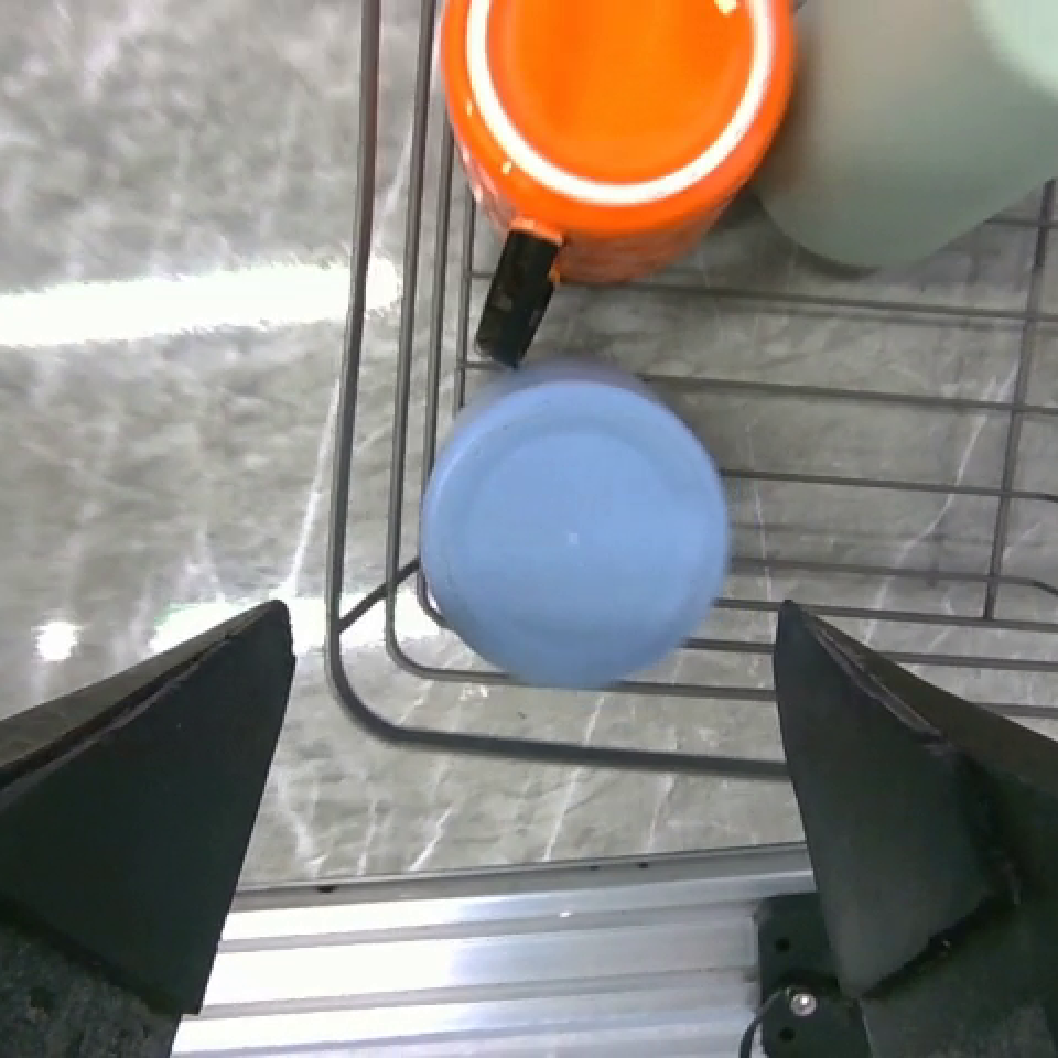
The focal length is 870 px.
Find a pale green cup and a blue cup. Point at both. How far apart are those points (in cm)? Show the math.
Pale green cup: pixel (984, 113), depth ≈ 17.3 cm
Blue cup: pixel (576, 523), depth ≈ 16.7 cm
Gap in the image plane ≈ 11.7 cm
Depth gap = 17.3 - 16.7 = 0.6 cm
Straight-line distance = sqrt(gap in the image plane^2 + depth gap^2) = sqrt(11.7^2 + 0.6^2) = 11.7 cm
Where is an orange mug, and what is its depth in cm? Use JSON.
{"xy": [613, 100], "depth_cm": 19.9}
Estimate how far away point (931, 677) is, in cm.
33.4
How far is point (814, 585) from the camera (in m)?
0.33
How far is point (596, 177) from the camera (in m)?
0.20
